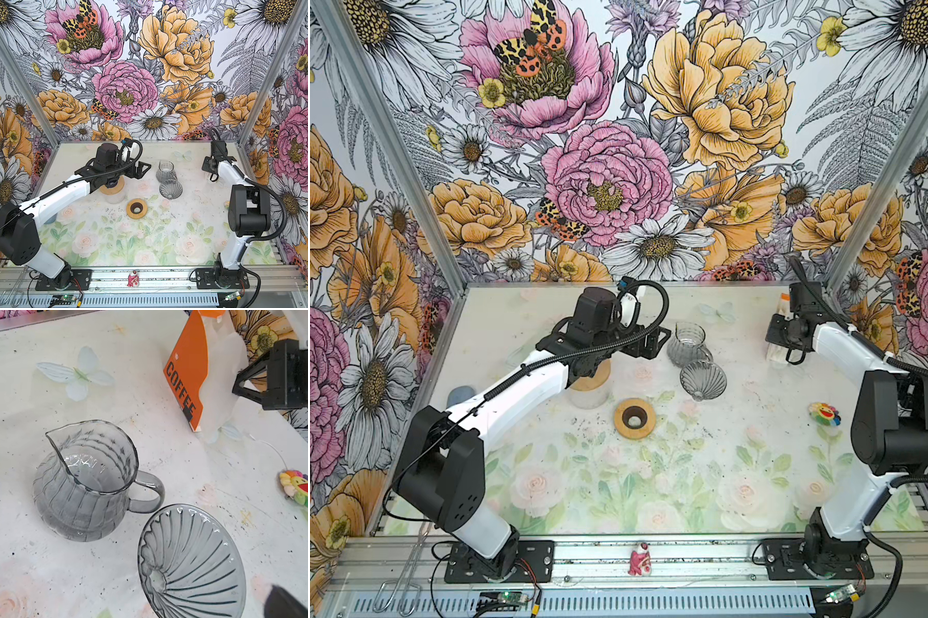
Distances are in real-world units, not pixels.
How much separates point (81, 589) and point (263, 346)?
590 millimetres

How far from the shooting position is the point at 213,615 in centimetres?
28.6

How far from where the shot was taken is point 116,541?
13.74 inches

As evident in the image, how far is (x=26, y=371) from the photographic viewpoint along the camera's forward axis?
15.69 inches

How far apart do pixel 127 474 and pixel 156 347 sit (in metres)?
0.333

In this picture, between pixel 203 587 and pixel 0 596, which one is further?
pixel 203 587

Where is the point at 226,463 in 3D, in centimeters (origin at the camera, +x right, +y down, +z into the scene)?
(11.0, -0.3, 48.5)

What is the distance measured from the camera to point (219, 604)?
0.295 m

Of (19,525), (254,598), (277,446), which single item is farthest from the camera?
(277,446)

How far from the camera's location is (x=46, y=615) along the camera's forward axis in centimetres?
28.6

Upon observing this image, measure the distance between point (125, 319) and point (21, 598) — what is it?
0.474 metres

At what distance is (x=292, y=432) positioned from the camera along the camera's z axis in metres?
0.604

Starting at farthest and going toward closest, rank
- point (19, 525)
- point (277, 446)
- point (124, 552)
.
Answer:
point (277, 446) > point (124, 552) > point (19, 525)

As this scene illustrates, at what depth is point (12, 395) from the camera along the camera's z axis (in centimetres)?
37.3

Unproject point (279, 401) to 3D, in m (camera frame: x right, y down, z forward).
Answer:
(0.127, -0.061, 0.316)

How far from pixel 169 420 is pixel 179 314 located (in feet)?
0.963

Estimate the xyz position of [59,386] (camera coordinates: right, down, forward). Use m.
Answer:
(-0.139, -0.107, 0.412)

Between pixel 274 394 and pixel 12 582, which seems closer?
pixel 12 582

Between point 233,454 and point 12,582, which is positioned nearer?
point 12,582

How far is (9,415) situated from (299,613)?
0.365 m

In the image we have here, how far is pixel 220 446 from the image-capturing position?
1.635 ft

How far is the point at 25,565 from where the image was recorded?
0.296 metres
